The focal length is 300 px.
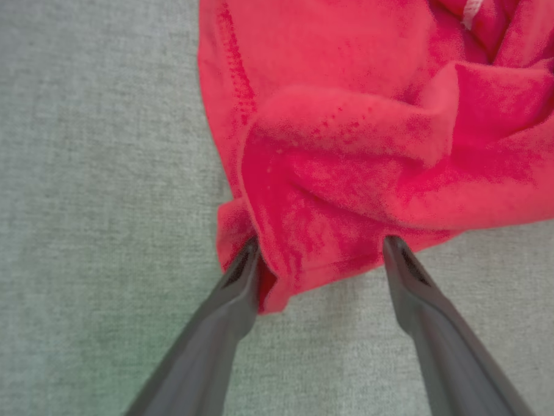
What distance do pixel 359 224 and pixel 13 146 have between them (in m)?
0.106

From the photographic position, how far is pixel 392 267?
0.084 meters

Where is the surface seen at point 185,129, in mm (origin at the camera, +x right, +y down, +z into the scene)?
(-28, -25, 99)

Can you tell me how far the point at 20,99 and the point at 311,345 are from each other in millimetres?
116

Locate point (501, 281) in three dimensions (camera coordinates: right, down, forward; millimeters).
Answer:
(99, 33, 121)

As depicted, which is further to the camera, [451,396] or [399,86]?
[399,86]

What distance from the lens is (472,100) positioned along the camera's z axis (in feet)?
0.323

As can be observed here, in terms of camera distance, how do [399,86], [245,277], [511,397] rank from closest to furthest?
[511,397] → [245,277] → [399,86]

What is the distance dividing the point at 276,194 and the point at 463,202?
67 millimetres

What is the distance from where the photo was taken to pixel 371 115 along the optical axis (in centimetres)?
8.5

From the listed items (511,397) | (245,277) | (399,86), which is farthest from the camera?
(399,86)

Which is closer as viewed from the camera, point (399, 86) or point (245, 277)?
point (245, 277)

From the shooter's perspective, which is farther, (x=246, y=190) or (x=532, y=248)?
(x=532, y=248)

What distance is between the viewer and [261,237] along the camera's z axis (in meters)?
0.089

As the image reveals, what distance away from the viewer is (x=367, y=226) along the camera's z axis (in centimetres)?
10.5

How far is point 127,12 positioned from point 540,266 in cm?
19.9

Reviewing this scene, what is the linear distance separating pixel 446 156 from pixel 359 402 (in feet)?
0.300

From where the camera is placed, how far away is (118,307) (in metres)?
0.091

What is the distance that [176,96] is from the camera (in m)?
0.101

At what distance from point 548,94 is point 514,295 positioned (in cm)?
8.6

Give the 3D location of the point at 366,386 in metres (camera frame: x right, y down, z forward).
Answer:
(0.031, 0.062, 0.102)

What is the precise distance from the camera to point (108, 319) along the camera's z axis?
90mm

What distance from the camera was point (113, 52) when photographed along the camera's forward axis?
0.101 meters
